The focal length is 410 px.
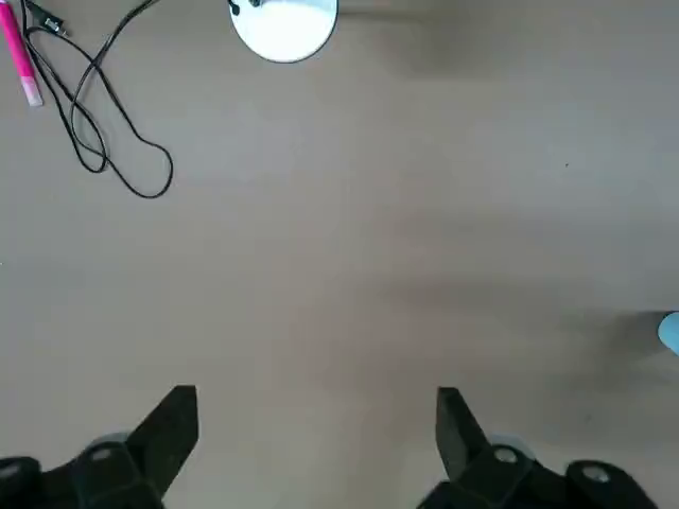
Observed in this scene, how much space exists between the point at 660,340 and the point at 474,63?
49.3cm

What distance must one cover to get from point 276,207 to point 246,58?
0.664 feet

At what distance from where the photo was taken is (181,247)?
23.72 inches

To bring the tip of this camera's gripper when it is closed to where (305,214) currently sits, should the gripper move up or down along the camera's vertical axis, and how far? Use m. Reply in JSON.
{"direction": "up", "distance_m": 0.116}

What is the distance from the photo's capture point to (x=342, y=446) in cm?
65.9

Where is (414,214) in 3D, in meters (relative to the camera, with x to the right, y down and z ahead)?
(0.104, -0.065, 0.585)

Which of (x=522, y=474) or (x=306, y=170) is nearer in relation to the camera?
(x=522, y=474)

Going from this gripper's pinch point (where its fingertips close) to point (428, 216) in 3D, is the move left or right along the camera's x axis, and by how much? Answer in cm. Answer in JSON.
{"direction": "right", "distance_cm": 13.1}

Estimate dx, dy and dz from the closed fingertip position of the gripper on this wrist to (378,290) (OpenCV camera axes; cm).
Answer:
(6.3, -0.7, 45.2)

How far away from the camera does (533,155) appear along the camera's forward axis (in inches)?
22.27

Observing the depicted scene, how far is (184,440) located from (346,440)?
1.891 ft

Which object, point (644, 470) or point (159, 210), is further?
point (644, 470)

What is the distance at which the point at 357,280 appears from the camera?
60.6 cm

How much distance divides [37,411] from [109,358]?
15.9 cm

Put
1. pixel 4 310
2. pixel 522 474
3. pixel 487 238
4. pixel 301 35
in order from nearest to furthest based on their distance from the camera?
pixel 522 474 < pixel 301 35 < pixel 487 238 < pixel 4 310

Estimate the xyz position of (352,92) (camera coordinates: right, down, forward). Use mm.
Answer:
(16, -227, 557)

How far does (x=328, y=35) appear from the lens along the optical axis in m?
0.537

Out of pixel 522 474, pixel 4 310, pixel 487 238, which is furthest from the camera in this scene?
pixel 4 310

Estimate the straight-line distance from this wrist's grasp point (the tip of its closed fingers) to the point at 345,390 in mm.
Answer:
507

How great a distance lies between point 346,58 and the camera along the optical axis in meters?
0.548

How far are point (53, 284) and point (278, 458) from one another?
44.2 centimetres

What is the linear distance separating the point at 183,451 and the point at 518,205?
55.9 centimetres

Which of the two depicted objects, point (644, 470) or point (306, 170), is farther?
point (644, 470)

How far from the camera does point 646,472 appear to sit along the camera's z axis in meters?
0.654

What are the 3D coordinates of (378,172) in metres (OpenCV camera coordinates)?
(0.052, -0.123, 0.576)

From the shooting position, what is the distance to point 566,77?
546mm

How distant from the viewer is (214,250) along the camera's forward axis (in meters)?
0.603
